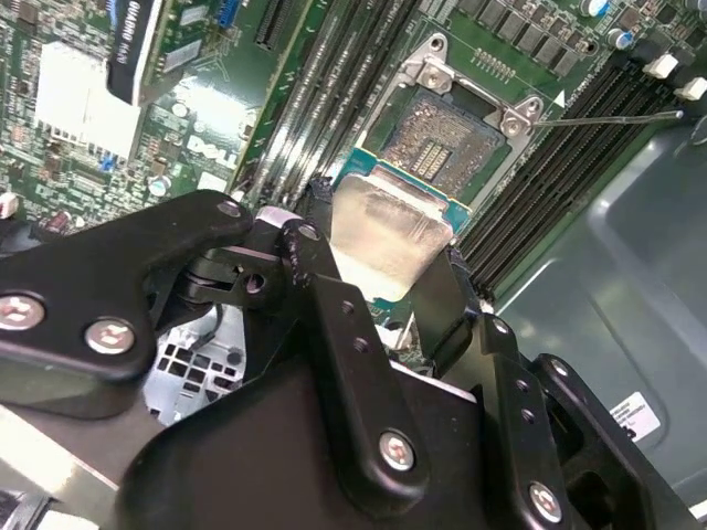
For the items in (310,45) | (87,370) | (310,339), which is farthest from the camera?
(310,45)

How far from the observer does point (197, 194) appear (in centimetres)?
10.3

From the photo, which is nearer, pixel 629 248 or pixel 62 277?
pixel 62 277

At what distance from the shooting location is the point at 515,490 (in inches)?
2.59

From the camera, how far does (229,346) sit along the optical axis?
32.6cm

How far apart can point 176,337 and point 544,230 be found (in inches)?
10.08

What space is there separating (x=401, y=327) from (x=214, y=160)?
0.153 meters

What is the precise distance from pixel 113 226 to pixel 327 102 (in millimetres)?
150

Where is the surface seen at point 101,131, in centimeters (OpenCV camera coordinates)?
(-12.2, -6.4, 21.2)

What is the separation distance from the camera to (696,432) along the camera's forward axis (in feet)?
0.490

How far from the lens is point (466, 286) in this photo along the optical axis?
0.441ft

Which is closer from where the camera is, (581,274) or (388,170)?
(388,170)

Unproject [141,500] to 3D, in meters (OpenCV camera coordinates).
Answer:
(-0.024, 0.027, 0.049)

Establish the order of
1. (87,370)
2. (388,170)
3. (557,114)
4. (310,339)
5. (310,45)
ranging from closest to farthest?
1. (87,370)
2. (310,339)
3. (388,170)
4. (310,45)
5. (557,114)

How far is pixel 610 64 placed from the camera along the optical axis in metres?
0.197

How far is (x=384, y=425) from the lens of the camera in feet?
0.211

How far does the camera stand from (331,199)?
0.448 ft

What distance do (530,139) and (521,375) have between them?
0.158 metres

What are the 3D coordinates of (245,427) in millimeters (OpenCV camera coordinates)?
(-15, 23, 62)

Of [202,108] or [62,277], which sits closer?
[62,277]

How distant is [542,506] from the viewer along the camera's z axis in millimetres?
66

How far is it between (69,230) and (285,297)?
0.207 meters

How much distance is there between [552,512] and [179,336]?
0.972 feet
